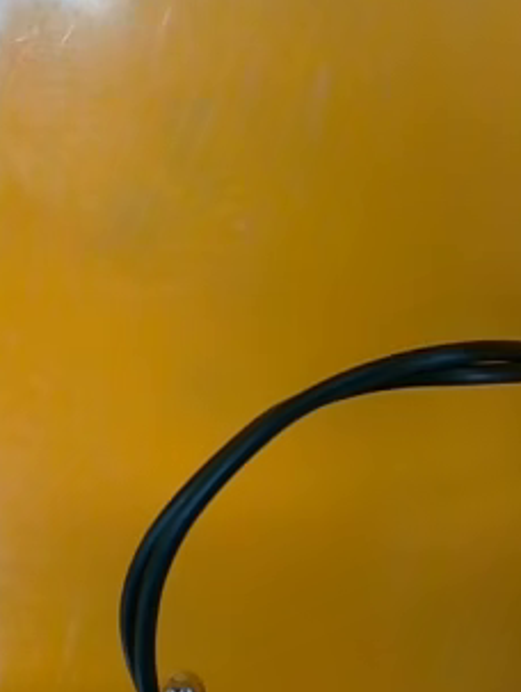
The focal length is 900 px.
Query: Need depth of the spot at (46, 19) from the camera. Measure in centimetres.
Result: I'd say 11.4 cm.
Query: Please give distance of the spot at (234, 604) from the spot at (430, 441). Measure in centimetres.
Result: Around 4.2 cm.
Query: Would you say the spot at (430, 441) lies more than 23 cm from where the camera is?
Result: No
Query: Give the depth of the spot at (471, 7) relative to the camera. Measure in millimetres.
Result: Maybe 118 mm.
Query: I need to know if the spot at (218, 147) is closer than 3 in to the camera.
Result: No
